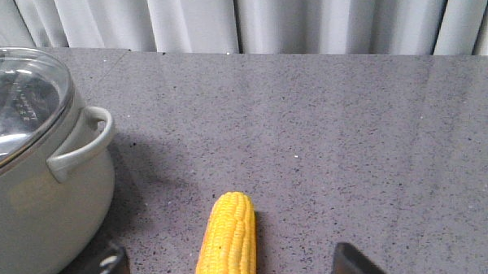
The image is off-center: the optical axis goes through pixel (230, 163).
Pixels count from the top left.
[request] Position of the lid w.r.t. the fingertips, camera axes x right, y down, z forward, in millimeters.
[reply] (-219, -111, 297)
